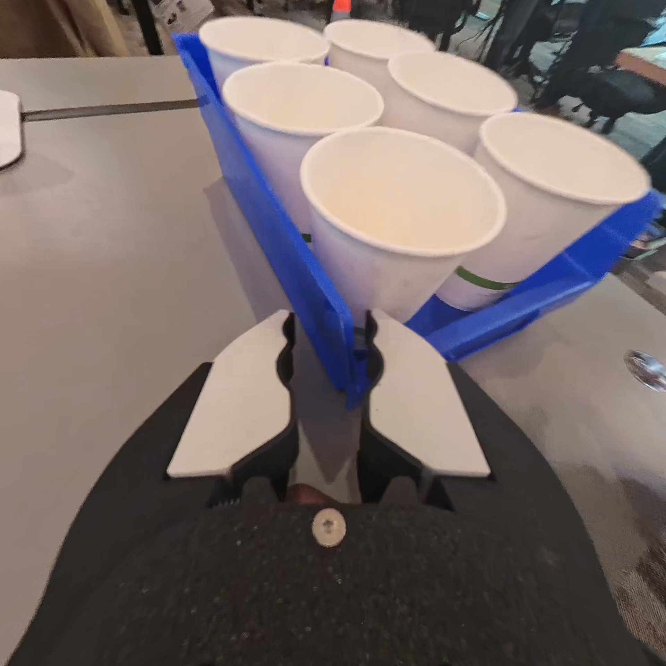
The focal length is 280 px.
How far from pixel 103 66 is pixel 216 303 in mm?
459

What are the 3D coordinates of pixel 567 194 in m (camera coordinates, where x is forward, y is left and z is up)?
(0.132, -0.111, 0.065)

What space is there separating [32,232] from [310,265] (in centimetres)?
26.5

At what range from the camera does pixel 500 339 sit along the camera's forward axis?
0.667 ft

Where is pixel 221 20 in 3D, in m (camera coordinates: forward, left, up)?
(0.202, 0.081, 0.225)

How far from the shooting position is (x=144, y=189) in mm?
269

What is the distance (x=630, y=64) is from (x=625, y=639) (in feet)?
5.125

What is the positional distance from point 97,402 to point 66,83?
45.3cm

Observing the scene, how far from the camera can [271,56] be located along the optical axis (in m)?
0.185

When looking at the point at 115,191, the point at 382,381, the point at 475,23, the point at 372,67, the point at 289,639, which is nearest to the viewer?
the point at 289,639

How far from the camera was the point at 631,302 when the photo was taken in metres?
0.263

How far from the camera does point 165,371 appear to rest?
0.180m

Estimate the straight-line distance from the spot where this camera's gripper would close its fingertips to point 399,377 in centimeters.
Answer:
6.5

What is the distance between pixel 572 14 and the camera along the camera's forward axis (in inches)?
86.61

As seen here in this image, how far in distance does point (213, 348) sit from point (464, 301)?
0.631ft

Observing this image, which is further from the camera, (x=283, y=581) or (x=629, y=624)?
(x=629, y=624)

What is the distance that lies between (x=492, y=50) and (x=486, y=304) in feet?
8.649

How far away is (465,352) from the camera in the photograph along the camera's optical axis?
181 millimetres

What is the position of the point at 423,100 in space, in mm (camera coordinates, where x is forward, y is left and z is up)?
(170, -55, 142)

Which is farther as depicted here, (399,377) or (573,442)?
(573,442)

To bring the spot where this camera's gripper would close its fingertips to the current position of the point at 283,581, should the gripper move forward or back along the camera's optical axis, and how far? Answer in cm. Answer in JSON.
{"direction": "back", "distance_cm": 10.0}

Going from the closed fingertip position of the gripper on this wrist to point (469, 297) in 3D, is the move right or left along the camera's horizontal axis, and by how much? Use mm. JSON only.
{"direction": "right", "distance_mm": 107}

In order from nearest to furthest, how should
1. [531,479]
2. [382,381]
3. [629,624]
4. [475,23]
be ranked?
[531,479] → [382,381] → [629,624] → [475,23]

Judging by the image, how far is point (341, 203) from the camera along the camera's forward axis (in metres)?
0.141

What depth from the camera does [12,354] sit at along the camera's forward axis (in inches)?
6.88

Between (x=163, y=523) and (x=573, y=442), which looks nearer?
(x=163, y=523)

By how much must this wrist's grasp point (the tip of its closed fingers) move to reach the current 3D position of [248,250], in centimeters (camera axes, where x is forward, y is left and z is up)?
(9.9, 7.2, 6.2)
